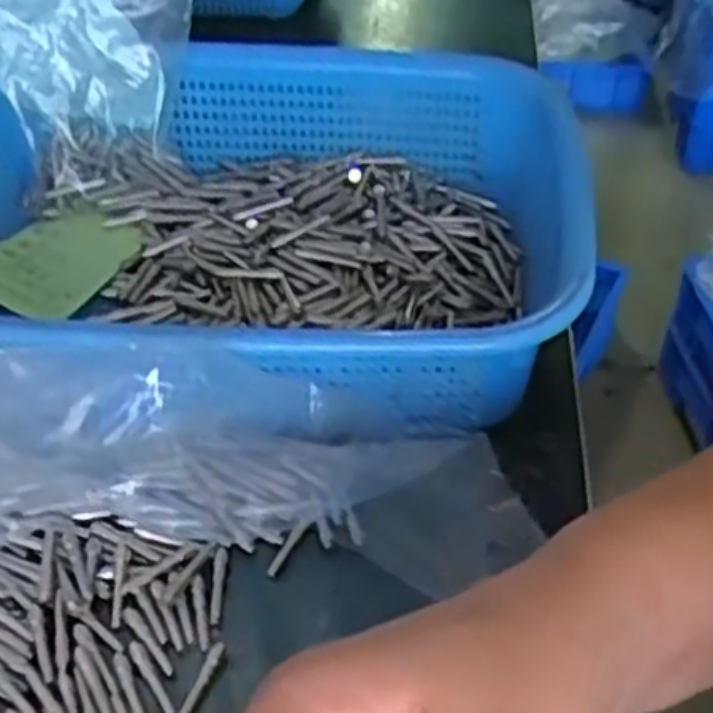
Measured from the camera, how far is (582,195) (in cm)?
43.0

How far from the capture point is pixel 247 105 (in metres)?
0.50

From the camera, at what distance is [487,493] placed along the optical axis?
354mm

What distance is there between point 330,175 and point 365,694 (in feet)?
1.05

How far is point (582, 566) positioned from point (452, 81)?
0.970 ft

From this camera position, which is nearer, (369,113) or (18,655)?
(18,655)

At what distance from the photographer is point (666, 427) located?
165.2 centimetres

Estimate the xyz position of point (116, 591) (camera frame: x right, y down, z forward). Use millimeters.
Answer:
(-81, 80, 341)

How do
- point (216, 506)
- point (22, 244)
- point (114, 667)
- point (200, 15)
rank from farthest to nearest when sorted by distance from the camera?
point (200, 15) > point (22, 244) > point (216, 506) > point (114, 667)

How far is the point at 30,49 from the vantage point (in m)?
0.46

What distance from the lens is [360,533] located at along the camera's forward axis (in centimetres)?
35.5

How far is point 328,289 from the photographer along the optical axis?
42.6 centimetres

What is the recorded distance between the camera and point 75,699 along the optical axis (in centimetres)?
31.6

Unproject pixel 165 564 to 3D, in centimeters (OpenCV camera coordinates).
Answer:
(-6.6, 7.3, 34.9)

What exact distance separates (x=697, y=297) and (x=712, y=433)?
210 millimetres

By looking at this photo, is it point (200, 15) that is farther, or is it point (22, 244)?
point (200, 15)

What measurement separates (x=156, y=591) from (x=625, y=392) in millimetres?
1366

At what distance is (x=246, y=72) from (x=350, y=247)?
119mm

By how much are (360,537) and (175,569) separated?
2.58 inches

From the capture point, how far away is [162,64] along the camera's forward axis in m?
0.49

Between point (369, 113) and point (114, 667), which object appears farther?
point (369, 113)

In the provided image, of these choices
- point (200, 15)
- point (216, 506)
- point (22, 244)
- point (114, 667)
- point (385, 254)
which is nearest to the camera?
point (114, 667)

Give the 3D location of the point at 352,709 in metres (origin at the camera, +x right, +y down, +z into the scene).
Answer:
(-0.001, 0.074, 0.206)
